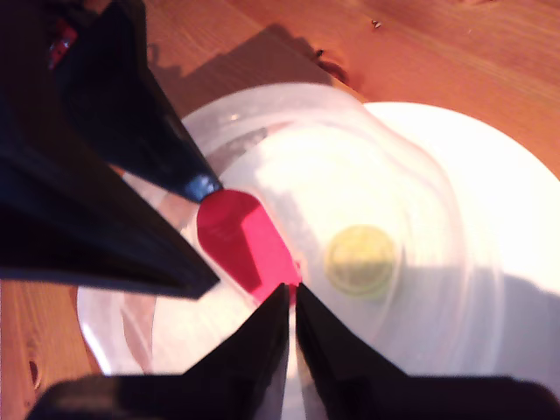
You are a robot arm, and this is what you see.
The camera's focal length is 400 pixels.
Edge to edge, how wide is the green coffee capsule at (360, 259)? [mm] It measures about 32 millimetres.
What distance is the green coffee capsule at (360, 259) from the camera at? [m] Somewhere near 0.188 metres.
